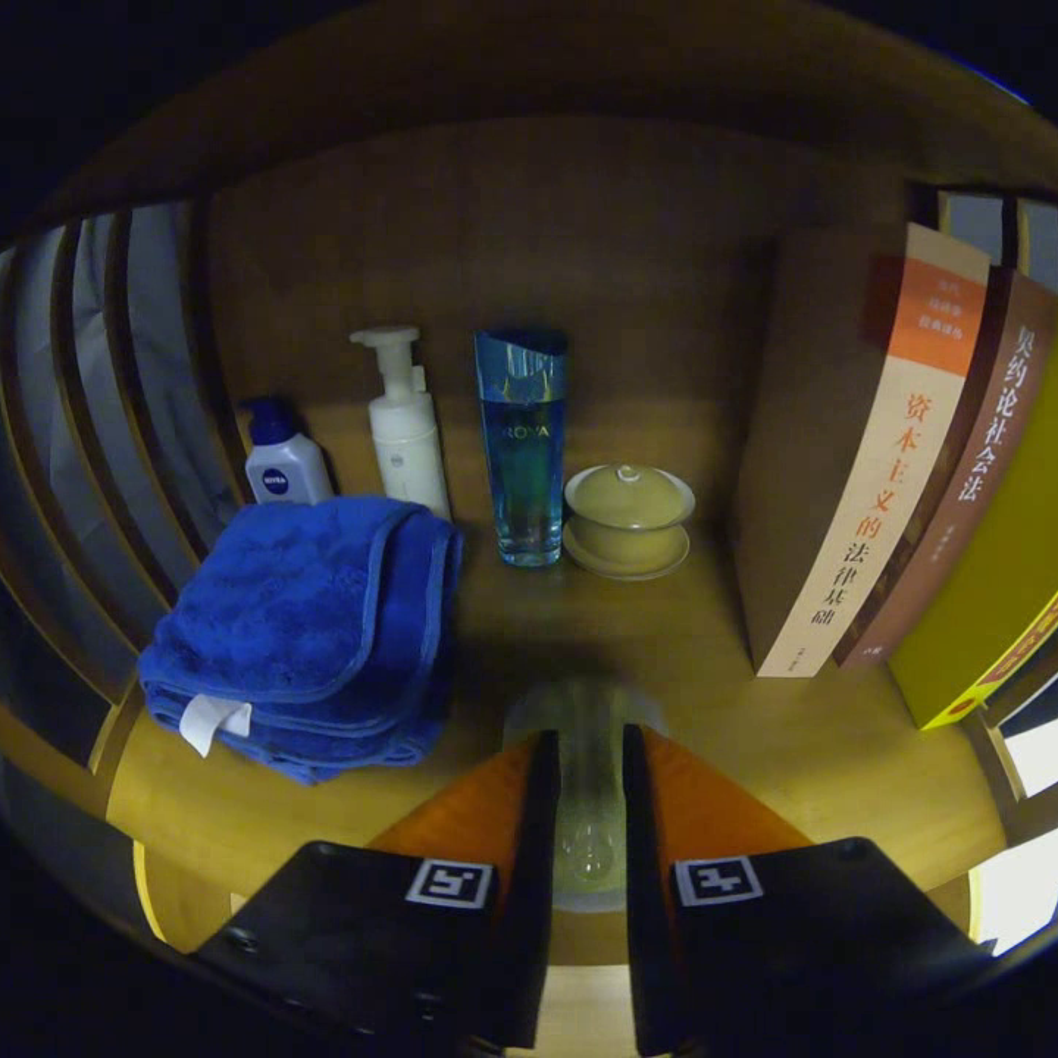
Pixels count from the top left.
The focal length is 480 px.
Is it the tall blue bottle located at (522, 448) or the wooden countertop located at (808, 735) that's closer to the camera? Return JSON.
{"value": "wooden countertop"}
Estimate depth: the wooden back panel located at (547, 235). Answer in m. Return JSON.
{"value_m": 0.231}
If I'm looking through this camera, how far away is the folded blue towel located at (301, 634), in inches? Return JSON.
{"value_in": 7.5}
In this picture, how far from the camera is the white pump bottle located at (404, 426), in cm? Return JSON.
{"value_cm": 28.0}
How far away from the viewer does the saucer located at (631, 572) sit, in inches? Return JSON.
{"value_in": 12.5}
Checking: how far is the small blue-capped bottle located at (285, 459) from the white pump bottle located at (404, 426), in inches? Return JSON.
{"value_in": 3.9}
